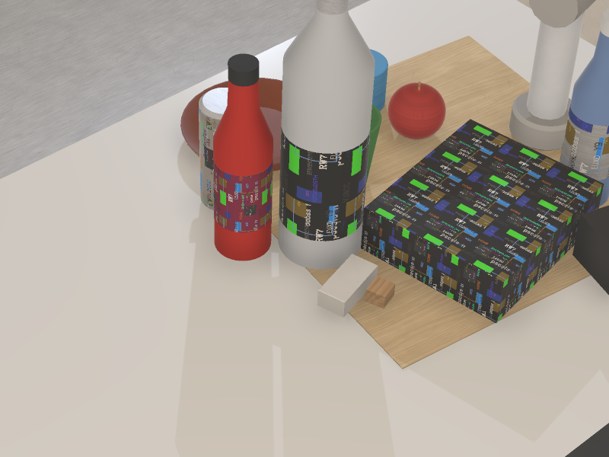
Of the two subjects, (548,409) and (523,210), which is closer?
(548,409)

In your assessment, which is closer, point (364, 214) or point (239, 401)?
point (239, 401)

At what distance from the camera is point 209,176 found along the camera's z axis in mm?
1567

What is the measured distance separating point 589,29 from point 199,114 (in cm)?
75.7

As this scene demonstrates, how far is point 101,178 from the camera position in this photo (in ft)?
5.374

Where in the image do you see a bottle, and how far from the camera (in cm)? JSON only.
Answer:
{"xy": [243, 167], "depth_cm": 146.3}

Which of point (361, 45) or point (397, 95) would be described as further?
point (397, 95)

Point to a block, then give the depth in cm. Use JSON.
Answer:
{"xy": [380, 292], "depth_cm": 149.3}

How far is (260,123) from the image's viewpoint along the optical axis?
1.451 meters

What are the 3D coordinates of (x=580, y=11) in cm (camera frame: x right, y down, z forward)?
(29.1, -22.9, 156.9)

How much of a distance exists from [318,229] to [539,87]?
334 millimetres

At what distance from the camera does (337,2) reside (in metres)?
1.355

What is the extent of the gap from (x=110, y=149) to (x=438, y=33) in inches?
18.01

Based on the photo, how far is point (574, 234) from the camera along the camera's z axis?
5.124 feet

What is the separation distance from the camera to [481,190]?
1552 millimetres

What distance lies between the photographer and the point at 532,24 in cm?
188.7

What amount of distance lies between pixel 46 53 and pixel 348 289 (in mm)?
1767

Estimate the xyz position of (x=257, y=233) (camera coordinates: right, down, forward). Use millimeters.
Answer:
(-48, 5, 1528)

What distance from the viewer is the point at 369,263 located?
1515 mm
